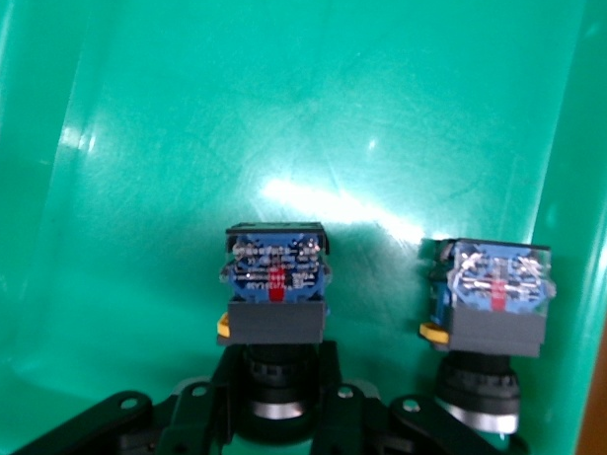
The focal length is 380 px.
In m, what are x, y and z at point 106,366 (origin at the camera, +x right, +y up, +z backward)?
(-0.088, -0.062, -0.170)

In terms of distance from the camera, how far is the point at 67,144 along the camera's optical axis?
0.17 m

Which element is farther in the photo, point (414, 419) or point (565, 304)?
point (565, 304)

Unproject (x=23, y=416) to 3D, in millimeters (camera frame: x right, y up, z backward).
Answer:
(-115, -78, -158)

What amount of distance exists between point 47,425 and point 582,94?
25.7 cm

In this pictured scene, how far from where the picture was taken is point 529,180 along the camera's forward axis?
15.9 cm

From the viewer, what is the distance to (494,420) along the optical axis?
0.13 meters

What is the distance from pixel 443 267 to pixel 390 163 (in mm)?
50

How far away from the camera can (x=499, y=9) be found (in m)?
0.16

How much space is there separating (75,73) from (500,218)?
19.8cm

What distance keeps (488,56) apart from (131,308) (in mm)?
190

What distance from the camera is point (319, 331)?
0.12 m

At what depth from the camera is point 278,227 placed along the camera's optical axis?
0.13m

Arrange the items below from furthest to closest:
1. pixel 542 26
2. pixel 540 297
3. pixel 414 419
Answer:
pixel 542 26 → pixel 540 297 → pixel 414 419

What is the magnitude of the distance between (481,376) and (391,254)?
57 mm

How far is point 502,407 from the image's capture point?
0.428 ft

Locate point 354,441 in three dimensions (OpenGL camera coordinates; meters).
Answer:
(0.012, -0.050, -0.089)

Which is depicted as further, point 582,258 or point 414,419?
point 582,258

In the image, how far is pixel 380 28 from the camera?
0.538 feet

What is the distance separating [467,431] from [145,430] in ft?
0.29

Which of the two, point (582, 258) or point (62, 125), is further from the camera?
point (62, 125)

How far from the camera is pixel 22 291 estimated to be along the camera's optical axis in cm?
17.1

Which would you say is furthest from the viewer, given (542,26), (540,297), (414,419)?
(542,26)
